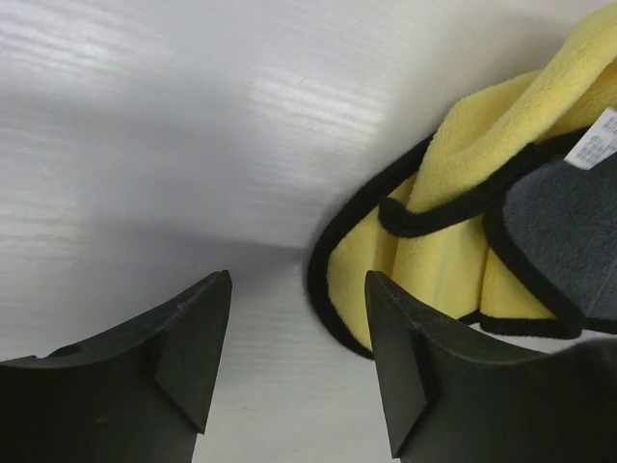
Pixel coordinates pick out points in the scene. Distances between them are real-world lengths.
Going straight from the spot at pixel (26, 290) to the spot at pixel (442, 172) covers 15.3 cm.
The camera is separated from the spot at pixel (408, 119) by 15.9 cm.
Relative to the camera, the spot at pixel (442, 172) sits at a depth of 14.6 cm.
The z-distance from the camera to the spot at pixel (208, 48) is 12.3 cm.
